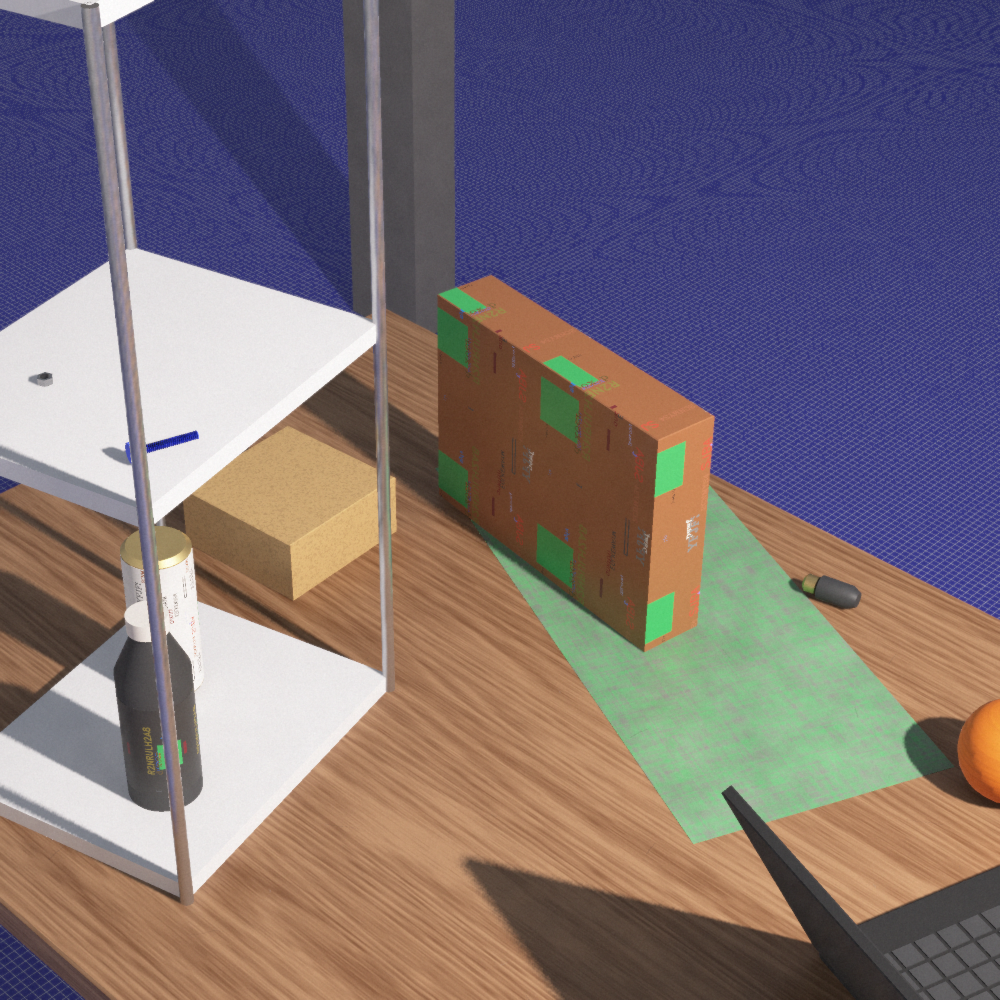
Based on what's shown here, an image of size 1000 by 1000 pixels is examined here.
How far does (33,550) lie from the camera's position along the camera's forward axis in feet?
5.770

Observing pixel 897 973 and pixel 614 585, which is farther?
pixel 614 585

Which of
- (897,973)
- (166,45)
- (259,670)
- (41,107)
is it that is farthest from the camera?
(166,45)

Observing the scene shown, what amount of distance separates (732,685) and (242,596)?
41.4 centimetres

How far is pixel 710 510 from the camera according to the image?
1.818 m

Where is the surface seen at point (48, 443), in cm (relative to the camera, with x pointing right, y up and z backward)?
(-28.5, 3.6, -129.3)

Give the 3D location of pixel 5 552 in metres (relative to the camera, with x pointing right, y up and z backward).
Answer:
(-0.425, -0.045, -1.756)

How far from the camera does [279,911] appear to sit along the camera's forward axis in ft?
4.649

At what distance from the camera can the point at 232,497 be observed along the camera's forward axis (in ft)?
5.663

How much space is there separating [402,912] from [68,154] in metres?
2.980

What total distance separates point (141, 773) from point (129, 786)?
28 mm

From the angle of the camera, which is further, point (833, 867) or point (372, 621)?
point (372, 621)

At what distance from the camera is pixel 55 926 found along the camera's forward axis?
55.26 inches

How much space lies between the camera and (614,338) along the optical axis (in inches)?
139.36

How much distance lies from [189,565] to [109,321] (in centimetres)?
20.3

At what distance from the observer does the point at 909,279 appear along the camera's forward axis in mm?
3725

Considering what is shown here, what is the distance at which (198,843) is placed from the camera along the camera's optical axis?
1450mm
